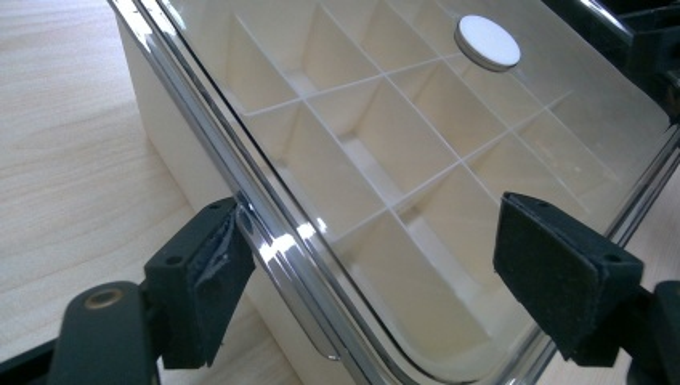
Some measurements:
Is it more than 0.056 m from the camera to the spot at (159, 44)? Answer yes or no. Yes.
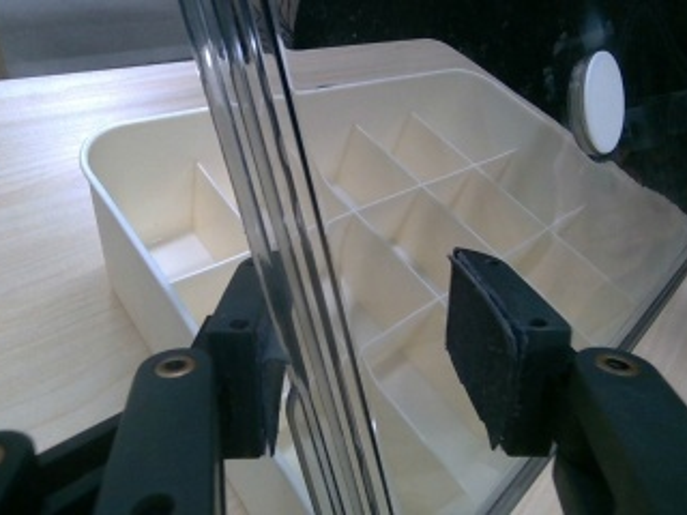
Is it more than 0.4 m from the camera to the spot at (20, 174)? Answer yes or no. No.
